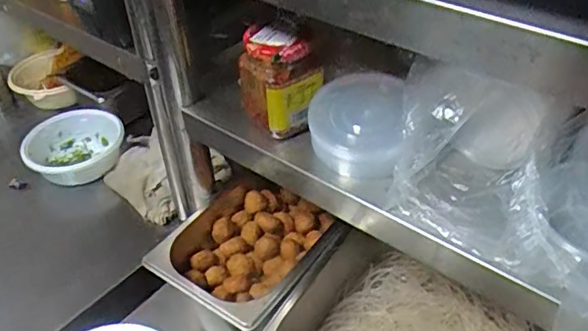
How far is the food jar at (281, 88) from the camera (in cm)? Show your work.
Edge pixels: (274, 26), (274, 138)
Actual size ≈ 11.6 cm
Apparent size = 138 − 26 = 112 px
Focal length ≈ 540 px
Distance = focal length × actual size ÷ apparent size = 540 × 11.6 ÷ 112 = 55.9 cm
